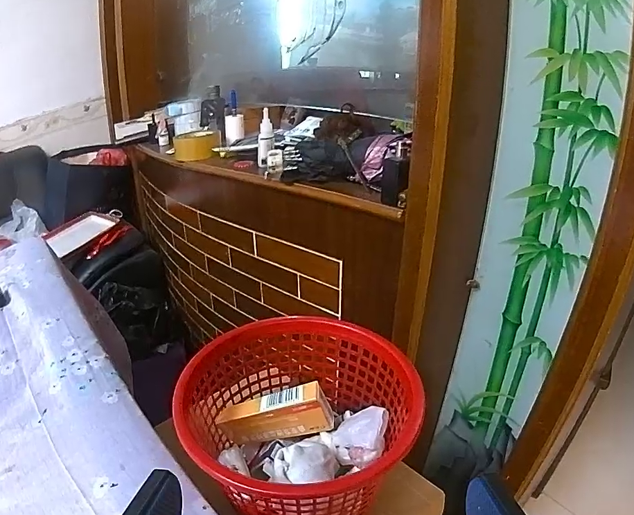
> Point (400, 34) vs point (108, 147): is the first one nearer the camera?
yes
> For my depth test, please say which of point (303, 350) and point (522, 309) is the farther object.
point (522, 309)
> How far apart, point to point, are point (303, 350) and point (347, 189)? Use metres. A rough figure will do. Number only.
0.30
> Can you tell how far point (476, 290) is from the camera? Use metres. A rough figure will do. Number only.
0.66
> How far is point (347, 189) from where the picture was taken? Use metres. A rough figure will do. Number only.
0.64
